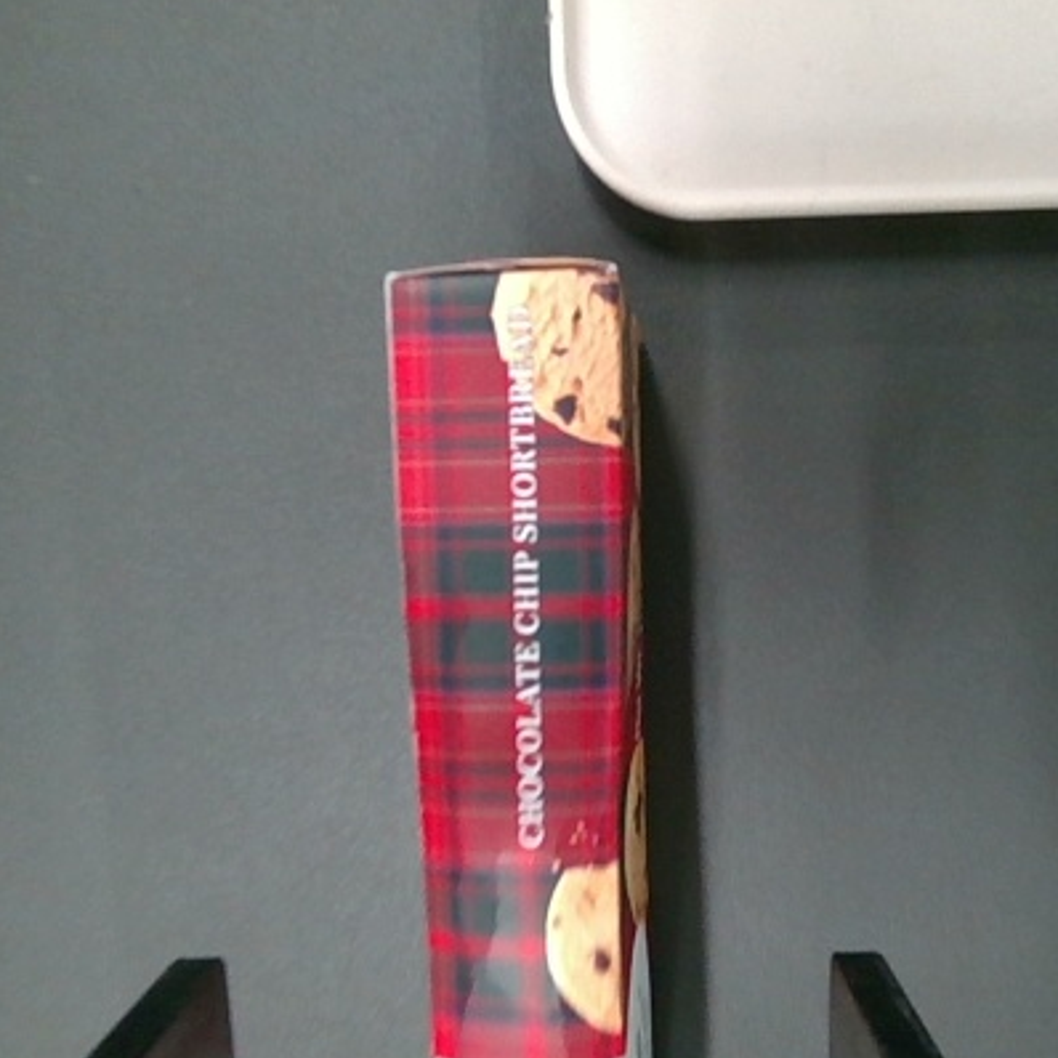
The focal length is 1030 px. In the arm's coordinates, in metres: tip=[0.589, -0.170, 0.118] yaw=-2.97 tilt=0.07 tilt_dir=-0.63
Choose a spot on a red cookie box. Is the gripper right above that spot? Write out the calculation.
Red cookie box: pixel (525, 695)
Going straight down, the gripper lands at: (533, 914)
Offset right in the image ≈ 0.000 m
Offset up in the image ≈ 0.039 m
Image right, in the arm's axes = (cos(yaw), sin(yaw)) = (cos(-2.97), sin(-2.97)) = (-0.985, -0.171)
Image up, in the arm's axes = (-sin(yaw), cos(yaw)) = (0.171, -0.985)
Move = offset right × image right + offset up × image up = 0.000 × (-0.985, -0.171) + 0.039 × (0.171, -0.985) = (0.007, -0.038) m
New position = tip + move = (0.589, -0.170) + (0.007, -0.038) = (0.596, -0.208) m
Length of the move = √(0.007² + (-0.038)²) = 0.039 m
Lined up (within 0.02 m)? 0.039 ≥ 0.02, so no
